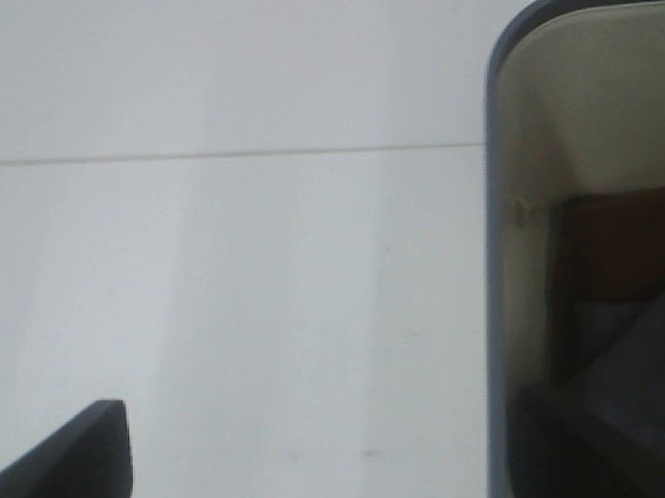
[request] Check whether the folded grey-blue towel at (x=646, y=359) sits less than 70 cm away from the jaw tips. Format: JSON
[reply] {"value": true}
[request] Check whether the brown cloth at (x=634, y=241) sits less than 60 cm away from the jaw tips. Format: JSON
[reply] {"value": true}
